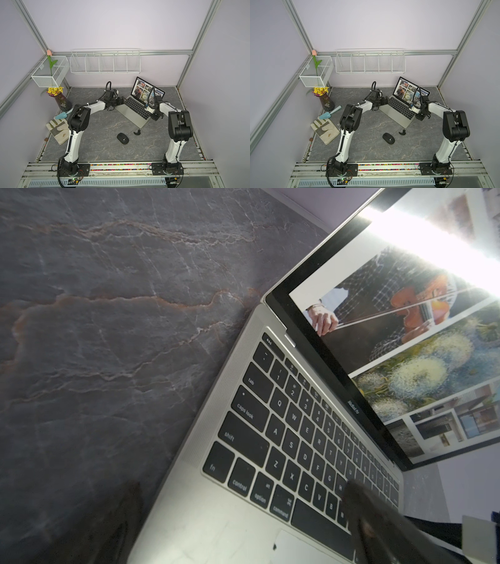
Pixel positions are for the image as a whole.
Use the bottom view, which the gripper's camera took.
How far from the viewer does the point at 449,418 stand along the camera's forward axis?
0.233 m

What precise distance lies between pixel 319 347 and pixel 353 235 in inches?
3.16

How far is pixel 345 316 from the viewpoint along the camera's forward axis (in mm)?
174

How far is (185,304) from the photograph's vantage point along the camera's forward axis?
0.422ft

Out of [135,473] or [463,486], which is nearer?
[135,473]

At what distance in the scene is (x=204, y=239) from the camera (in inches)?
5.80

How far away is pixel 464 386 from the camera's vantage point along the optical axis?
0.210m

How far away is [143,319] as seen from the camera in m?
0.111

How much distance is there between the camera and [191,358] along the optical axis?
126mm

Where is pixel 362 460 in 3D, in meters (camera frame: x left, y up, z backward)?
(-0.121, -0.085, -0.237)

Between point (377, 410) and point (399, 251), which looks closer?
point (399, 251)

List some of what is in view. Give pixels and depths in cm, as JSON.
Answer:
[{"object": "laptop", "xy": [211, 523], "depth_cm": 11.1}]

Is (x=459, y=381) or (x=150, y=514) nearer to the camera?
(x=150, y=514)

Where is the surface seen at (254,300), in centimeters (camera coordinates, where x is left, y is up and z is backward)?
(-0.4, 5.8, -17.3)

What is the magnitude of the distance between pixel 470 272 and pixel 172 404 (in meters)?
0.211

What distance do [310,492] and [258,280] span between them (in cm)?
16.6

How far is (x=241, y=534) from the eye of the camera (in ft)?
0.400

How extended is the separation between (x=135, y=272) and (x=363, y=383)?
0.686ft
